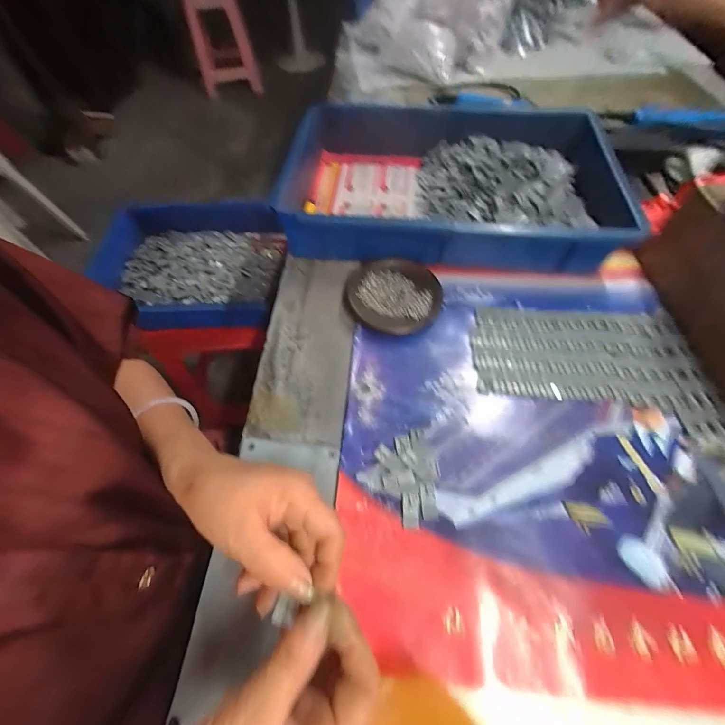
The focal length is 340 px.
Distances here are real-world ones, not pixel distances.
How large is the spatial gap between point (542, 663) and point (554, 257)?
0.39 m

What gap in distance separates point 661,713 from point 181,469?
14.40 inches

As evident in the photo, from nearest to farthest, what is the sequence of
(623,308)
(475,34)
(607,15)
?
(623,308) → (475,34) → (607,15)

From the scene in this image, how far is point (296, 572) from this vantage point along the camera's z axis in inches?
7.86

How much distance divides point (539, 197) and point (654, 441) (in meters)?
0.34

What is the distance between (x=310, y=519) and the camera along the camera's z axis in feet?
0.69

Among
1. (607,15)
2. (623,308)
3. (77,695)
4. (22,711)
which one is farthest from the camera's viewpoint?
(607,15)

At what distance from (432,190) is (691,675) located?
571mm

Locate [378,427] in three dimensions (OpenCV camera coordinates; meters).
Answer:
(0.016, 0.065, 0.336)

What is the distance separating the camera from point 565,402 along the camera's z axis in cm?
34.3

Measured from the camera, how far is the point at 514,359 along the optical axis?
366mm

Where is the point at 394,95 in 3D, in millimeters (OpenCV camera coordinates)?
(71, -600, 755)

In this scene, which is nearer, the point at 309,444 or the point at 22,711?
the point at 22,711

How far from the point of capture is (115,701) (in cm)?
20.4

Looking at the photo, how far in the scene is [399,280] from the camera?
42.2 centimetres

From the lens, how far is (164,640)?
0.25 metres

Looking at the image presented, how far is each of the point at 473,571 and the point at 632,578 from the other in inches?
4.96

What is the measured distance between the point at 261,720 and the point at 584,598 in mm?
245

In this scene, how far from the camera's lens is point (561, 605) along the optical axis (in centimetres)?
26.1

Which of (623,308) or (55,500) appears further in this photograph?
(623,308)

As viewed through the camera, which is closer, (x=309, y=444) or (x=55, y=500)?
(x=55, y=500)

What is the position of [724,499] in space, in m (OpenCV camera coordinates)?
(0.317, 0.120, 0.295)

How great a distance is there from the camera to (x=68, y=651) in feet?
0.58
